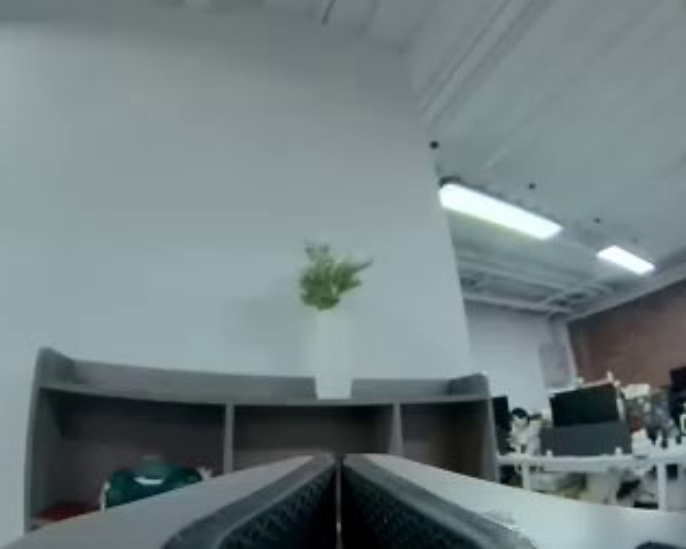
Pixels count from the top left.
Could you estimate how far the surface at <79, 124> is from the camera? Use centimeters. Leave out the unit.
68.7
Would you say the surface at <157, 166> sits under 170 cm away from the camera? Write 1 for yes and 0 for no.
1
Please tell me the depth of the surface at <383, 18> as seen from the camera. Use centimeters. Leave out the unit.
134.0
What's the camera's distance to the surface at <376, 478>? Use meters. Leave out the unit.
0.089
